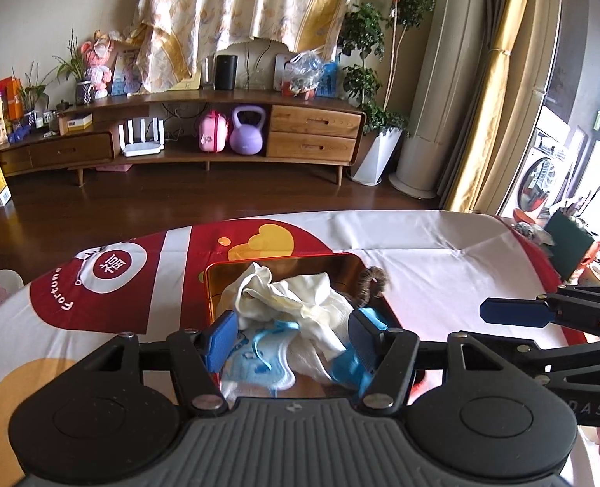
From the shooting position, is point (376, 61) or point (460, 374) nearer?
point (460, 374)

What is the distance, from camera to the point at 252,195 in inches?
57.62

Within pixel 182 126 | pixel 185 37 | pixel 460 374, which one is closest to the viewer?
pixel 460 374

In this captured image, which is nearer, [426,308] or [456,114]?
[426,308]

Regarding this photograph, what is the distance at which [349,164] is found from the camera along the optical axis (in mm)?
1604

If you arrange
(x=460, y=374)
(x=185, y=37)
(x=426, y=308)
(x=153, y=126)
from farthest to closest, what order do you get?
(x=153, y=126)
(x=185, y=37)
(x=426, y=308)
(x=460, y=374)

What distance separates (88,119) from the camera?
1.129 metres

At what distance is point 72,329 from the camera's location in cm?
24.5

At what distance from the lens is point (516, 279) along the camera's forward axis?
1.382ft

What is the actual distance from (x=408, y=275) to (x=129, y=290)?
1.267 feet

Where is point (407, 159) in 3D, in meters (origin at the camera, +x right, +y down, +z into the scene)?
(0.684, -0.531, 1.708)

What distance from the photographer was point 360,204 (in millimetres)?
1584

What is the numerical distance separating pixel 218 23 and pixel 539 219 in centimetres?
261.4

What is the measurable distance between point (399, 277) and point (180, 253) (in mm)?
313

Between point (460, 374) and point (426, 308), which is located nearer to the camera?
point (460, 374)

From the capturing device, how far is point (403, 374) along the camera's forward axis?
7.2 cm

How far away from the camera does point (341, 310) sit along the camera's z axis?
0.791 feet

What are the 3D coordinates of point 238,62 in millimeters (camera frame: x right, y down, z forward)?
(-344, -1032, 1399)

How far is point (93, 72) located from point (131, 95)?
300mm

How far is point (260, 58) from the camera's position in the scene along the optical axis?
4.655 ft

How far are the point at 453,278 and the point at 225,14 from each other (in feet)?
4.956

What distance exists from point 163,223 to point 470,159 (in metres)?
1.634

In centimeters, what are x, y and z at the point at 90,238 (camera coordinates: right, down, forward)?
(-91.7, -2.6, 103.4)
